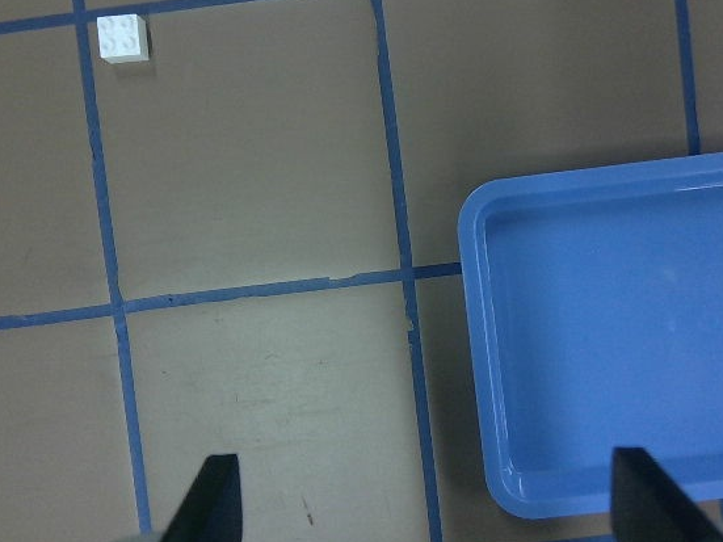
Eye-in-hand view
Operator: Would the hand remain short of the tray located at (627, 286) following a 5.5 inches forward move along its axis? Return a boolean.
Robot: True
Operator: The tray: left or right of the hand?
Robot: Right.
